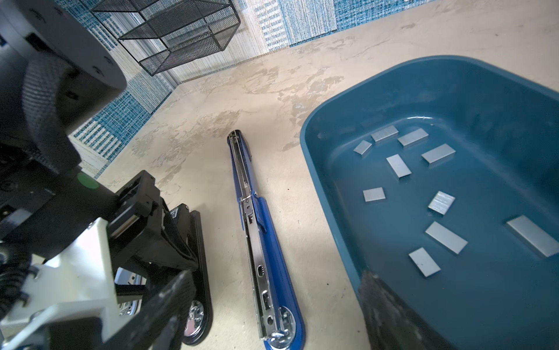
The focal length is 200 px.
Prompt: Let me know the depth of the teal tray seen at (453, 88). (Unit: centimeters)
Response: 19.0 cm

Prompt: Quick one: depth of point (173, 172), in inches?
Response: 15.7 in

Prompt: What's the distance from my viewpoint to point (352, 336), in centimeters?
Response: 15.2 cm

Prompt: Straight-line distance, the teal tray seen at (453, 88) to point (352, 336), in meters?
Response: 0.228 m

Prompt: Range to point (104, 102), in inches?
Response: 4.9 in

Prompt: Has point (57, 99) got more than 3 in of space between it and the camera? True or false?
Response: true

